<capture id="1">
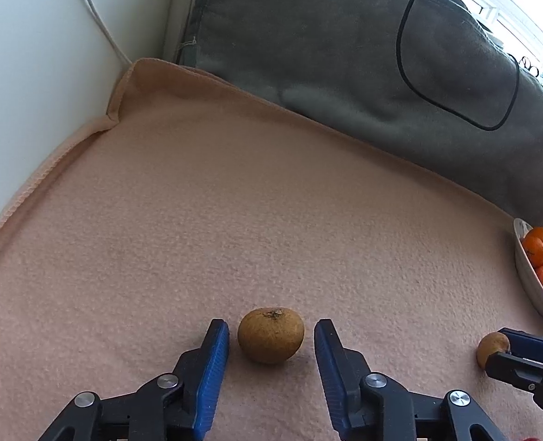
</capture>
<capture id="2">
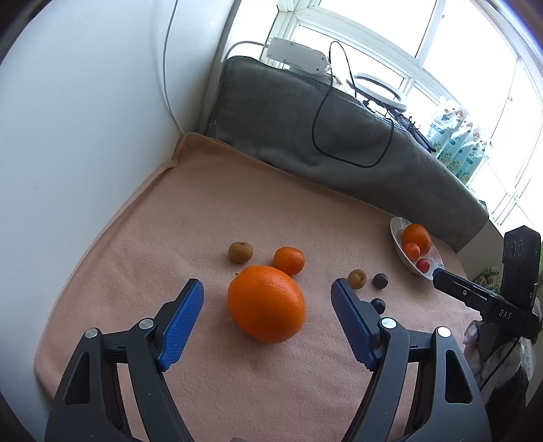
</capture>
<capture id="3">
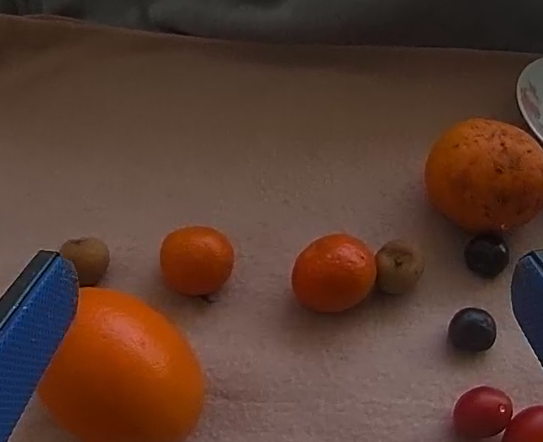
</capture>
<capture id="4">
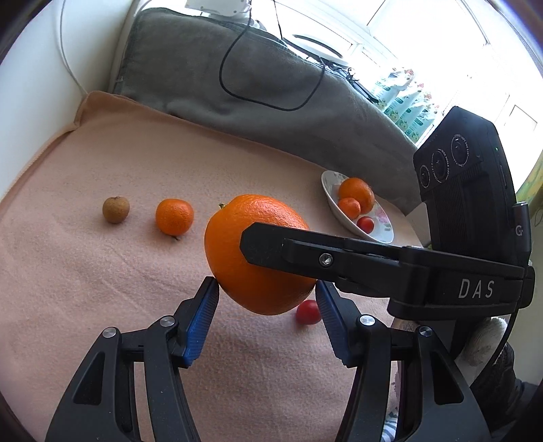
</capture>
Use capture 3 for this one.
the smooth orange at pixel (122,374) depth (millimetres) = 176
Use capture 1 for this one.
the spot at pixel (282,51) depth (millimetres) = 243
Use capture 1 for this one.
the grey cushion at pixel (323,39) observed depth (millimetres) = 227
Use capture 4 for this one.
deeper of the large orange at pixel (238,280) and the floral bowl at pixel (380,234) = floral bowl
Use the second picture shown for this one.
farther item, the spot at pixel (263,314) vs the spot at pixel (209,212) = spot at pixel (209,212)
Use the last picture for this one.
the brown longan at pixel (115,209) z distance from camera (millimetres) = 148
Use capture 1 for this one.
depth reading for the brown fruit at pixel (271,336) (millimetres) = 105
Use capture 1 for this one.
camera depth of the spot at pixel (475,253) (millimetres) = 230
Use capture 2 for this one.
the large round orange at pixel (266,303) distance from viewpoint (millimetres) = 156
